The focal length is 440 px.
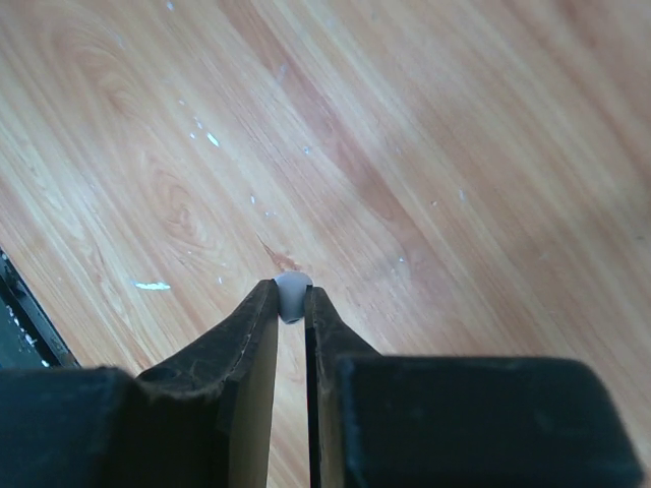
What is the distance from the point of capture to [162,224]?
25.6 cm

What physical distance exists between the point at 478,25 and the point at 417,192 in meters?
0.07

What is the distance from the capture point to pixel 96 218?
27.7 centimetres

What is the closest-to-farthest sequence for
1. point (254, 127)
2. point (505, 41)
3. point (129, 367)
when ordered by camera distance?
point (505, 41)
point (254, 127)
point (129, 367)

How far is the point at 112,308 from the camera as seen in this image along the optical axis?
292 millimetres

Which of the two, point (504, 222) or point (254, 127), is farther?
point (254, 127)

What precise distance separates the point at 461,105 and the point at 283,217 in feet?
0.33

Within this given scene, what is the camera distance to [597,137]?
165mm

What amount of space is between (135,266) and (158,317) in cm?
3.6

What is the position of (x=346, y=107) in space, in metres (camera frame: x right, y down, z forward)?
(0.009, -0.062, 0.198)

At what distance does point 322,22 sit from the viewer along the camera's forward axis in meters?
0.19

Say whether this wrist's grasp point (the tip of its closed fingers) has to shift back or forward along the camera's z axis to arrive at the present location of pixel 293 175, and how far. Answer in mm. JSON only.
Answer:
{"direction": "forward", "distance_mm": 67}

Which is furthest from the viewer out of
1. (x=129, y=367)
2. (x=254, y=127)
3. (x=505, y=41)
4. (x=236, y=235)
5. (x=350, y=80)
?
(x=129, y=367)

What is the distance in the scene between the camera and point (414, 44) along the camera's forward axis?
18.0cm

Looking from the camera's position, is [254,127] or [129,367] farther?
[129,367]

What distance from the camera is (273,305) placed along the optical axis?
0.436ft

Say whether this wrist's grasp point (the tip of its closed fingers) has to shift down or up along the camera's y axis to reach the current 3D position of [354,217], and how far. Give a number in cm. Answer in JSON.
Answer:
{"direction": "up", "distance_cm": 3.0}

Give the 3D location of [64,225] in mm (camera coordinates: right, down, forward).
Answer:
(-178, -13, 290)

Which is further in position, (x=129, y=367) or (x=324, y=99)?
(x=129, y=367)

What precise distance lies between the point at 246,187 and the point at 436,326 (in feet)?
0.39

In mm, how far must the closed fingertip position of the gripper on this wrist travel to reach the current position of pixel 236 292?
108

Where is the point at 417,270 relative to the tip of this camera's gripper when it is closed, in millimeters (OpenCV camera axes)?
(54, -5, 56)

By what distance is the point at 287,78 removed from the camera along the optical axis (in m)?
0.20

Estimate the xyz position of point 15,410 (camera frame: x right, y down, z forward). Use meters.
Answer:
(-0.023, 0.012, 0.031)

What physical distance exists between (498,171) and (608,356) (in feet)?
0.29

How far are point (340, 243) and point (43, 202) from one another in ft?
0.72

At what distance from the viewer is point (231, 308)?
253 mm
